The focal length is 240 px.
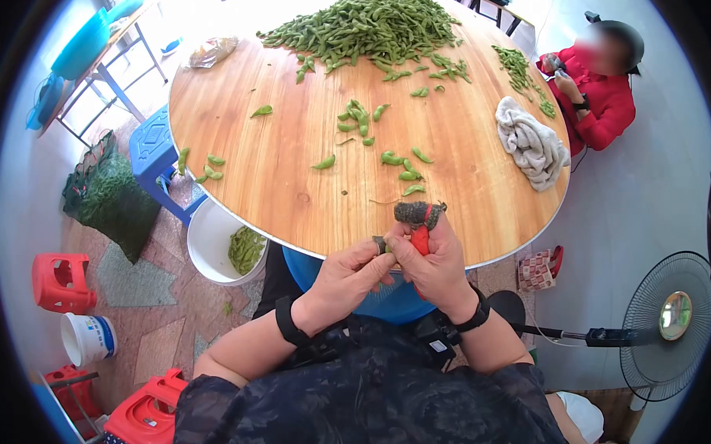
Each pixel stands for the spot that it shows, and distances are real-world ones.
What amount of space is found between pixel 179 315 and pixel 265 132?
1.110 m

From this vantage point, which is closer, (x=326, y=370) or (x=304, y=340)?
(x=326, y=370)

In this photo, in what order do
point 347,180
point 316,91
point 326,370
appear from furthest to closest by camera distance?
point 316,91 > point 347,180 > point 326,370

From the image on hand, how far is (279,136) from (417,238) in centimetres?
27.2

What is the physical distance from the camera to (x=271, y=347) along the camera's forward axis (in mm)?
247

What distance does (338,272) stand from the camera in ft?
0.828

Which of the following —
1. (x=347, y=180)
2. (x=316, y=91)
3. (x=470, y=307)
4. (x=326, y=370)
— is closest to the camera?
(x=326, y=370)

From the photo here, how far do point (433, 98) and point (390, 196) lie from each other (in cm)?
24.9

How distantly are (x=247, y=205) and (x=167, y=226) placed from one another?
107.0 centimetres

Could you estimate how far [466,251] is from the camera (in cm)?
34.8

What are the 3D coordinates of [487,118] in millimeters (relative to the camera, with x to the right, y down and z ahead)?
(284, -226, 428)

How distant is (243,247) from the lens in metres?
1.006

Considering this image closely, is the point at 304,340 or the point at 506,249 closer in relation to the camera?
the point at 304,340

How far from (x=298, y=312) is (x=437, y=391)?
181 mm

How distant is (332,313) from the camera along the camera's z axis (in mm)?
248

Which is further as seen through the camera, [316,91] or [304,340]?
[316,91]

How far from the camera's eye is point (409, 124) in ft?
1.302

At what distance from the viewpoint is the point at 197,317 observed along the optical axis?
91.7 centimetres

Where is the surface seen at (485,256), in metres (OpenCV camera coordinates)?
(0.215, 0.056, 0.354)

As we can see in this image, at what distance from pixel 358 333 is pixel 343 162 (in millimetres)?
266

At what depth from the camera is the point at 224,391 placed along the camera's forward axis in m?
0.189

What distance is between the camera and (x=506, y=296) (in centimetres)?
112.7

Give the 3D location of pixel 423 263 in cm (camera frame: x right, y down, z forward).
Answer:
(7.0, 4.3, 23.7)
